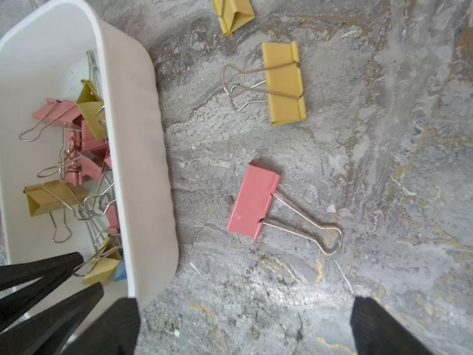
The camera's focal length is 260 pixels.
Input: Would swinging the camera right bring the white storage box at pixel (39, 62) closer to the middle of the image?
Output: No
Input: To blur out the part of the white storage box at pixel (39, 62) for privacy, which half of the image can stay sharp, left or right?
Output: Right
